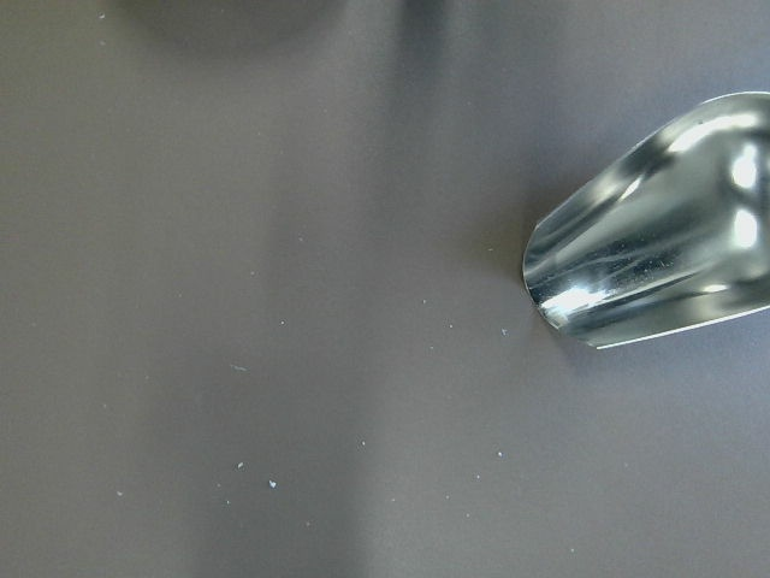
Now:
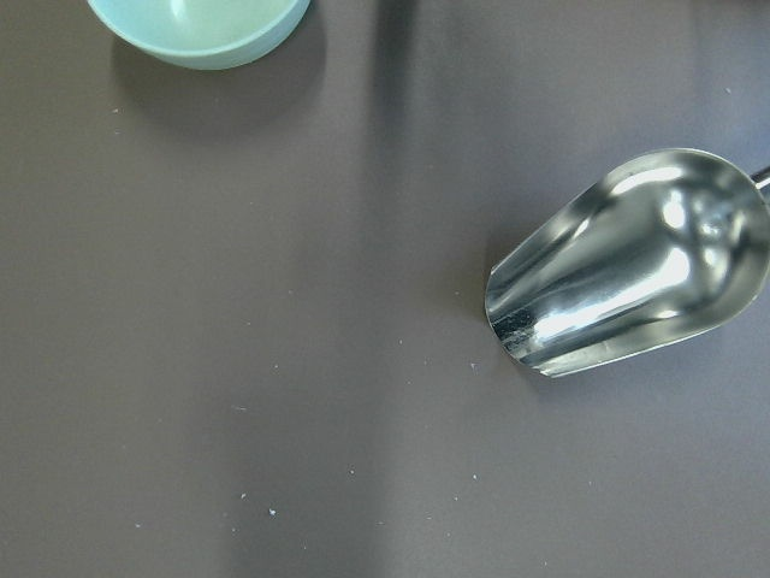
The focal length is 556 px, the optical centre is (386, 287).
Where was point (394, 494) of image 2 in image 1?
[409, 469]
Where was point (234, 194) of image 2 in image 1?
[239, 123]
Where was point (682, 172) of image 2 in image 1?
[760, 121]
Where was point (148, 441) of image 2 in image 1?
[134, 400]
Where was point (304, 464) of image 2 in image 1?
[311, 432]
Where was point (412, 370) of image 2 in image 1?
[435, 333]
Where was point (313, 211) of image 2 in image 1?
[330, 147]
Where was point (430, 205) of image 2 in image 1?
[464, 147]
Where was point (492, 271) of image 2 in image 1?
[532, 229]
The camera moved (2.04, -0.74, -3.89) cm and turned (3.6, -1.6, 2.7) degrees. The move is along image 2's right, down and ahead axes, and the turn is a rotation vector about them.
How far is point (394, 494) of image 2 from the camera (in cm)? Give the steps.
Same point in image 1: (409, 469)
Lens distortion: small
Without the rotation = (409, 469) rotated by (-3.6, 1.6, -2.7) degrees = (435, 507)
Parallax in x = 435 − 394 = 41 px
Pixels from centre = 435 − 386 = 49 px
Depth = (focal length × move right − pixels from centre × move ahead) / parallax = (556 × 2.04 − 49 × (-3.89)) / 41 = (1134.24 − (-190.61)) / 41 = 1324.85 / 41 = 32.3 cm
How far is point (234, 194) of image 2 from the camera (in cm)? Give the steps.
Same point in image 1: (239, 123)
Lens distortion: small
Without the rotation = (239, 123) rotated by (-3.6, 1.6, -2.7) degrees = (251, 168)
Parallax in y = 168 − 194 = -26 px
Pixels from centre = 168 − 287 = -119 px
Depth = (focal length × move down − pixels from centre × move ahead) / parallax = (556 × (-0.74) − (-119) × (-3.89)) / (-26) = (-411.44 − 462.91) / (-26) = -874.35 / (-26) = 33.6 cm
